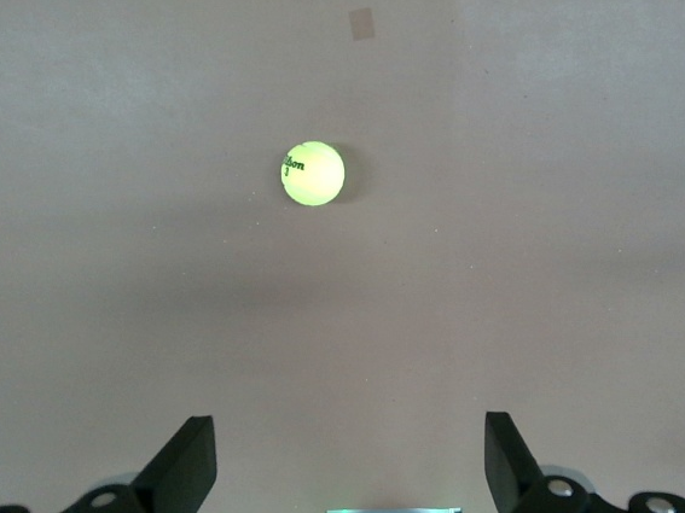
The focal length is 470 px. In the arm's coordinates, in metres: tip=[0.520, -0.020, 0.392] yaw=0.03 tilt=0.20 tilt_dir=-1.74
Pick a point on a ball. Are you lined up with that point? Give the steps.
Ball: at (313, 174)
Spot straight below the gripper: (386, 205)
Gap right in the picture: about -0.072 m
Gap up in the picture: about 0.045 m
Picture right, in the arm's axes = (cos(yaw), sin(yaw)) = (cos(0.03), sin(0.03)) = (1.000, 0.030)
Picture up, in the arm's axes = (-sin(yaw), cos(yaw)) = (-0.030, 1.000)
Move = gap right * picture right + gap up * picture up = -0.072 * (1.000, 0.030) + 0.045 * (-0.030, 1.000) = (-0.073, 0.043) m
Target = tip + move = (0.520, -0.020) + (-0.073, 0.043) = (0.447, 0.023) m
Distance to move = sqrt((-0.073)^2 + 0.043^2) = 0.085 m
Lined up (within 0.02 m)? 0.085 >= 0.02, so no
